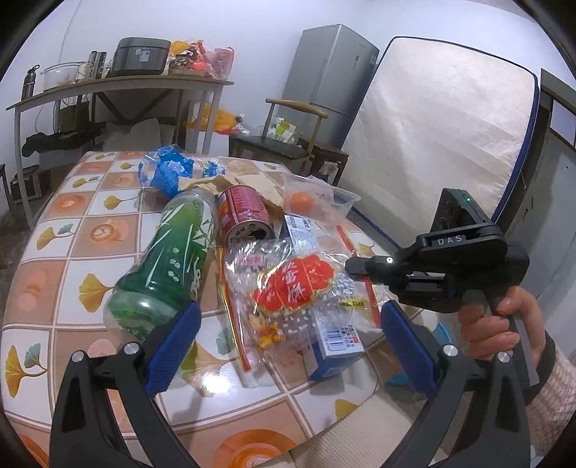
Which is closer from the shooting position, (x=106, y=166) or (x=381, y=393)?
(x=381, y=393)

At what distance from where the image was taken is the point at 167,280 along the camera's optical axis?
134 millimetres

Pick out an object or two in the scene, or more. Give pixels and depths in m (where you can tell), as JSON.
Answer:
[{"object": "cluttered shelf table", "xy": [119, 86]}, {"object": "blue wrapper", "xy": [166, 173], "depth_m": 0.286}, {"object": "fridge", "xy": [328, 79], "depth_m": 1.541}, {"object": "red can", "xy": [243, 220], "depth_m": 0.236}, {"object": "red label", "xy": [292, 284], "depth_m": 0.178}, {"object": "tiled table", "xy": [90, 230]}]

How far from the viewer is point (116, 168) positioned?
378mm

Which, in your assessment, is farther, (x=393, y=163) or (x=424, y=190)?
(x=393, y=163)

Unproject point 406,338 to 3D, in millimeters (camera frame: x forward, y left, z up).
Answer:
(80, -51, -41)

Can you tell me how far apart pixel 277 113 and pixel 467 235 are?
2417 millimetres

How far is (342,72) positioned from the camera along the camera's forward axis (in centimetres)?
151.8

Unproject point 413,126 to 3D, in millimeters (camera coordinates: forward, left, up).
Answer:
(1284, -927, 859)

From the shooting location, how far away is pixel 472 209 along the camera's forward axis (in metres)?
0.153

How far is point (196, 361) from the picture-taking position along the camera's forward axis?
152 millimetres

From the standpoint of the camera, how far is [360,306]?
0.171m

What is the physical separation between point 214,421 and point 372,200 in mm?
1783

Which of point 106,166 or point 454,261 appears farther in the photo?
point 106,166

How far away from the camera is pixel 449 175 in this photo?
112.4cm

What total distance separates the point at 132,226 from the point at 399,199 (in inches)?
63.73

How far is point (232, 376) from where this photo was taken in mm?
152

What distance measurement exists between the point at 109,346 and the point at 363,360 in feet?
0.790
